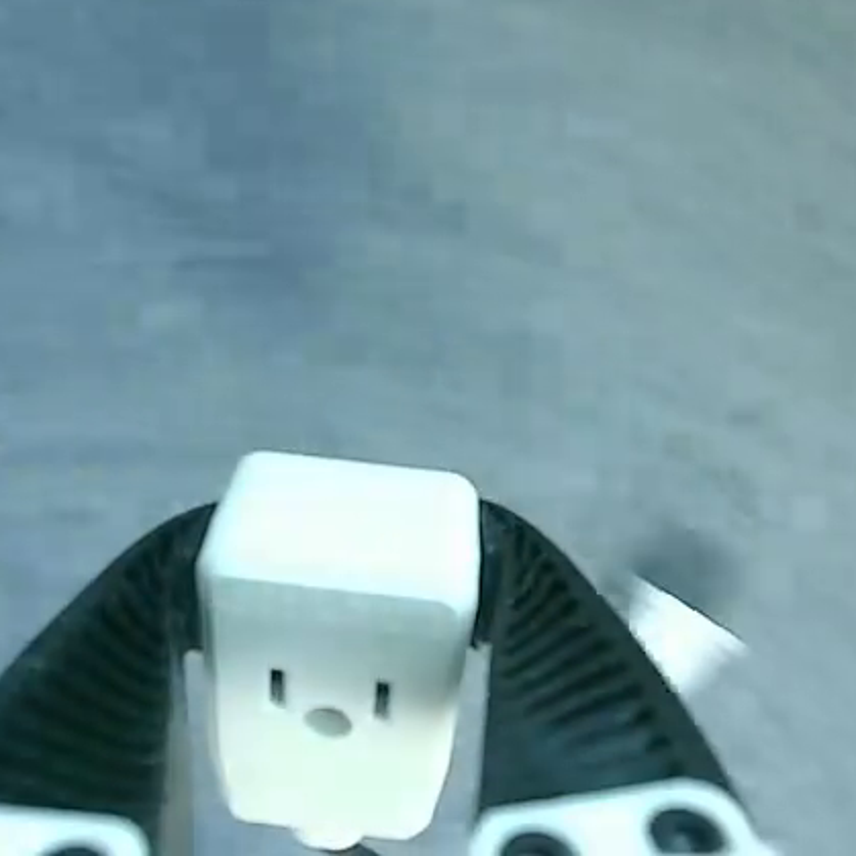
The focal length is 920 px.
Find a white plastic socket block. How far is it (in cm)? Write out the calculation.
Location: (338, 591)
Opposite edges: (203, 639), (463, 668)
Apparent span = sqrt((463 - 203)^2 + (668 - 639)^2) = 262 px
Real span ≈ 3.2 cm
Depth = focal length * real span / apparent span = 920 * 3.2 / 262 = 11.2 cm
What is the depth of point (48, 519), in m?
0.207
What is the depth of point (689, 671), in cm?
21.8
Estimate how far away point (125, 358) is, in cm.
20.7
